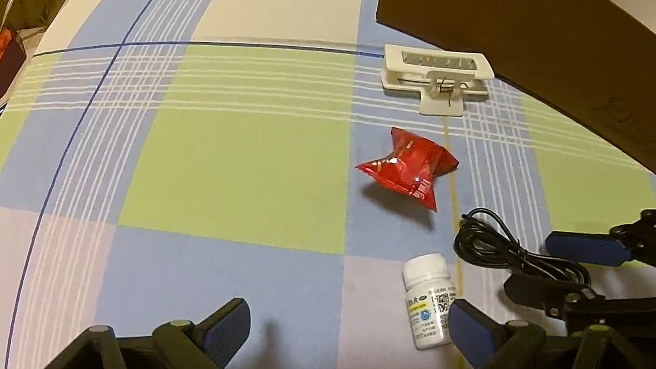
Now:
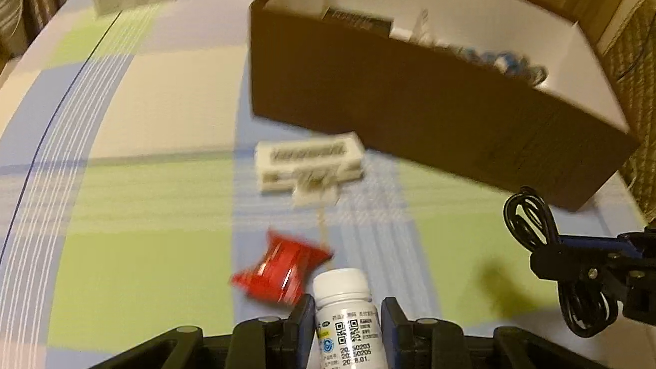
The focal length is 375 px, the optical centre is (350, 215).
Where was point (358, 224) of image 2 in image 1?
[481, 141]
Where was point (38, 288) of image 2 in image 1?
[116, 163]
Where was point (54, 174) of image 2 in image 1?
[147, 54]
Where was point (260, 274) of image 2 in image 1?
[391, 166]
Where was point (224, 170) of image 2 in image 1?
[344, 66]
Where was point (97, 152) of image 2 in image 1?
[199, 37]
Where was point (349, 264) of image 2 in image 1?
[470, 181]
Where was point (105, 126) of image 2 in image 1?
[211, 12]
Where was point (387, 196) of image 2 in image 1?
[509, 120]
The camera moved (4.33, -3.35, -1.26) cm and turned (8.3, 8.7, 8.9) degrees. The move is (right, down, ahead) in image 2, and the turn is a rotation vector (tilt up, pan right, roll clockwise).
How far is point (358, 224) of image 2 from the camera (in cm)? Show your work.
Match in image 1: (481, 141)
Lens distortion: too large to triangulate
Estimated depth ≈ 29.3 cm
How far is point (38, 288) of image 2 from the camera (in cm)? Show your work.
Match in image 1: (116, 163)
Lens distortion: too large to triangulate
Estimated depth ≈ 21.1 cm
